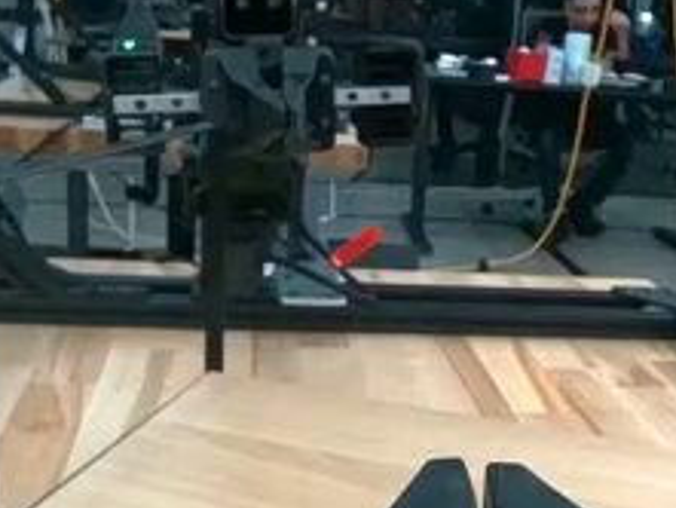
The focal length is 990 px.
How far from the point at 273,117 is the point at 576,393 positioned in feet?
0.927

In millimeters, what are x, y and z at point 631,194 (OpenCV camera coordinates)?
(1391, -280, 4674)

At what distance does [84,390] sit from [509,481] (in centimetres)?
56.3

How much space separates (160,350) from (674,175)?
4.328 m

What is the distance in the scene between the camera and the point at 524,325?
78.0 centimetres

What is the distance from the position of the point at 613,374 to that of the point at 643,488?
0.270 metres

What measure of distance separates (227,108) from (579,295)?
1.290 feet

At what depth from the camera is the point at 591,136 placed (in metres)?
4.433

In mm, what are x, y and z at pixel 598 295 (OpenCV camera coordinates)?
(221, 35, 833)

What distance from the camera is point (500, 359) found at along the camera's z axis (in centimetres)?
72.4

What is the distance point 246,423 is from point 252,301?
0.294 meters

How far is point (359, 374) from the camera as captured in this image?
2.216 ft

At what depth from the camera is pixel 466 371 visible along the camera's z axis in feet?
2.270

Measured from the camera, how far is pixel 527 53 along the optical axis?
4233 mm

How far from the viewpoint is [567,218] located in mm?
4520

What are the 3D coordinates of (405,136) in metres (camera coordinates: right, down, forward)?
(0.043, -0.073, 0.631)

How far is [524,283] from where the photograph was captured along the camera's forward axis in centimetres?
91.1

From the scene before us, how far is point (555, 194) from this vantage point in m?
4.504

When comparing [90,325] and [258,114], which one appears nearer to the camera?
[258,114]
